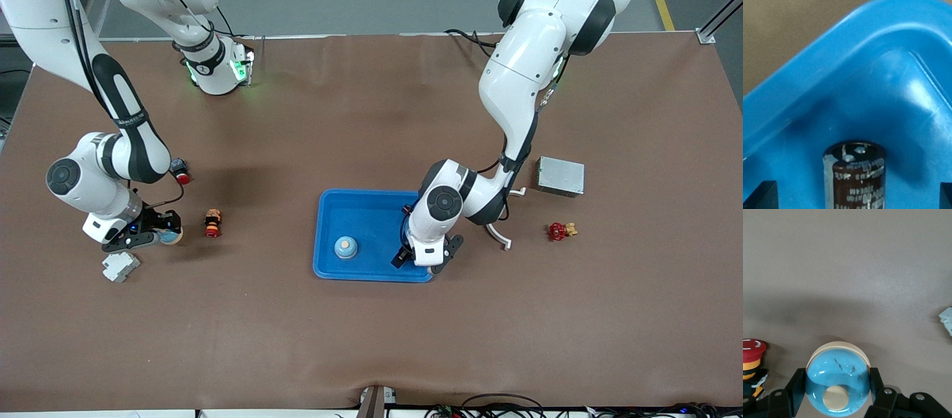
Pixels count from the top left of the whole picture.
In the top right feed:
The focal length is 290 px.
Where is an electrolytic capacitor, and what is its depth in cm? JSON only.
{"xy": [853, 194], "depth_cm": 12.8}
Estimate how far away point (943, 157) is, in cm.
16.1
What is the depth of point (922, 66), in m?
0.146
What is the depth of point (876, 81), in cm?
14.7
